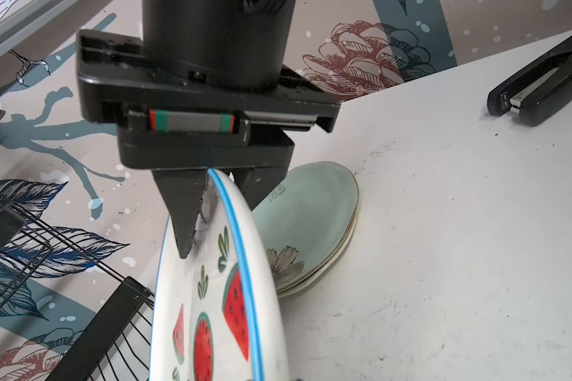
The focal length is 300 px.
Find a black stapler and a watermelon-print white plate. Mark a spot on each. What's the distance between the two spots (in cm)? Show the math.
Black stapler: pixel (537, 91), depth ≈ 27.9 cm
Watermelon-print white plate: pixel (216, 333), depth ≈ 14.5 cm
Gap across the image ≈ 32.6 cm
Depth gap = 27.9 − 14.5 = 13.4 cm
Distance = √(gap across the image² + depth gap²) = √(32.6² + 13.4²) = 35.2 cm
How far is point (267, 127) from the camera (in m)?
0.133
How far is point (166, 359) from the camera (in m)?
0.207
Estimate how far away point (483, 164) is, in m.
0.299
